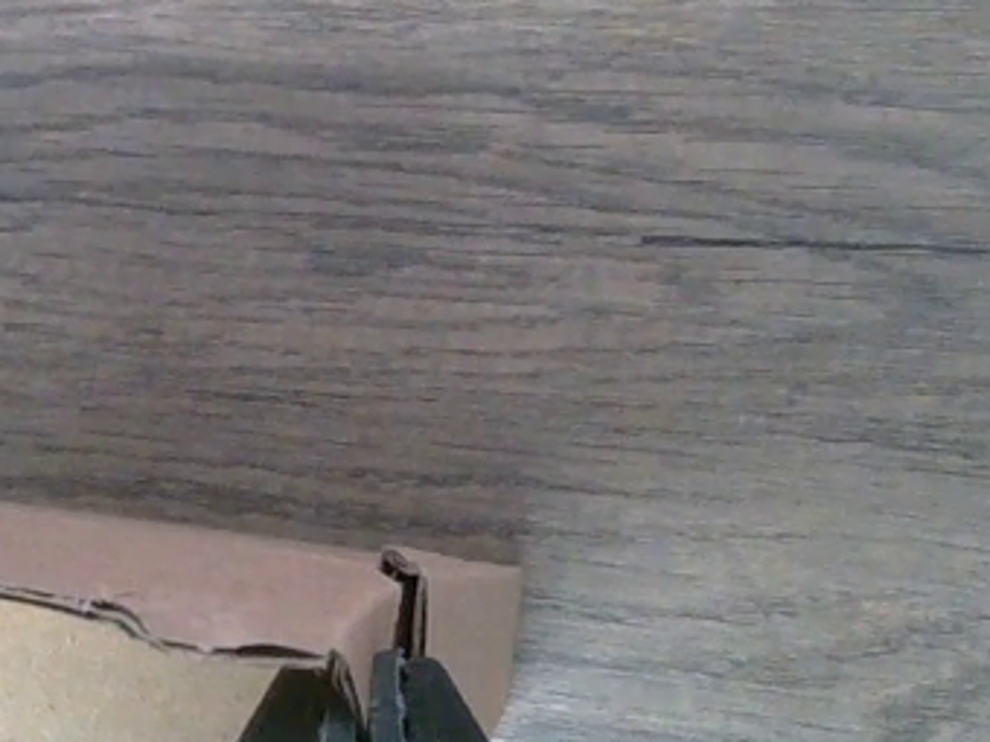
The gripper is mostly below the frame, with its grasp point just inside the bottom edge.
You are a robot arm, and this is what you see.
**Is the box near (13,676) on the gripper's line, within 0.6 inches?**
nope

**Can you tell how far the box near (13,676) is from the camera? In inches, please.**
4.1

